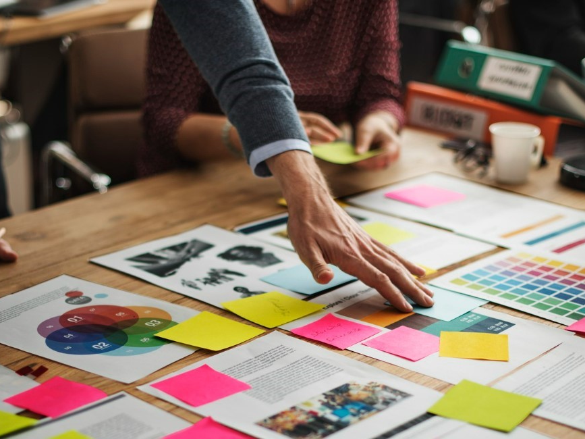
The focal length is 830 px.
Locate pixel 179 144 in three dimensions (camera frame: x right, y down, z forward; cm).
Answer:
(-24, -16, 176)

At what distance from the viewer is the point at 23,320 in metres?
1.05

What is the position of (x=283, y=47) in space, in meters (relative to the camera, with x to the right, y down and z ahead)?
(-0.02, -0.40, 1.92)

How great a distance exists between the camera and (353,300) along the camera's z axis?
44.6 inches

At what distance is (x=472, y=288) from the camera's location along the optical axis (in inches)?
45.9

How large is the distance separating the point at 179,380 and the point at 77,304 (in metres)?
0.26

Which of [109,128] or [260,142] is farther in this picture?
[109,128]

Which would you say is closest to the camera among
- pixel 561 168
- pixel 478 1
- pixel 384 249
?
pixel 384 249

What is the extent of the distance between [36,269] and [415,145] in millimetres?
994

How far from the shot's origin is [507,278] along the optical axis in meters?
1.20

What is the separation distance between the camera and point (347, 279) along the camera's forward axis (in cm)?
121

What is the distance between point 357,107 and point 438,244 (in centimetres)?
74

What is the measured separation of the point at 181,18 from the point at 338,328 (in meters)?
0.59

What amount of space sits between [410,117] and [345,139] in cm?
22

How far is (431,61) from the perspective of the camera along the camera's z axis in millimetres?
3940

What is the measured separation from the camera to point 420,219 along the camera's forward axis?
1455 mm

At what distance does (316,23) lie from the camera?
6.40ft

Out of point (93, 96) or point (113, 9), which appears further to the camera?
point (113, 9)

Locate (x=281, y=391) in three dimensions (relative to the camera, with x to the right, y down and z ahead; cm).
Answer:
(-1, 18, 88)

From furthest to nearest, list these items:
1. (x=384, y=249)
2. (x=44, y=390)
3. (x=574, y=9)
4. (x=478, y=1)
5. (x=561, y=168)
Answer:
(x=478, y=1) > (x=574, y=9) > (x=561, y=168) > (x=384, y=249) > (x=44, y=390)

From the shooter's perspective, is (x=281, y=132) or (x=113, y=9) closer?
(x=281, y=132)

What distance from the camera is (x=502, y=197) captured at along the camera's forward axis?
1.58m

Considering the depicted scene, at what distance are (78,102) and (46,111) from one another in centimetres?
140
